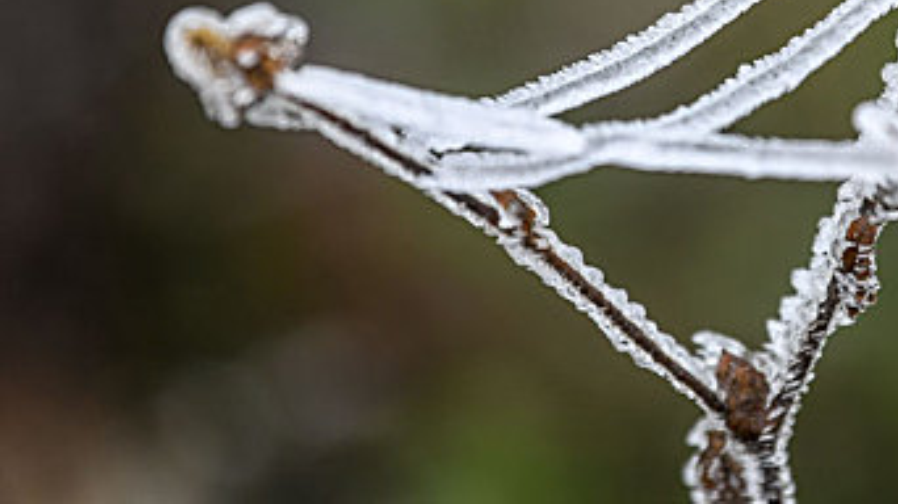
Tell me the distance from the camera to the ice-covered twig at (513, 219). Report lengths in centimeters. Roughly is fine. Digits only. 9
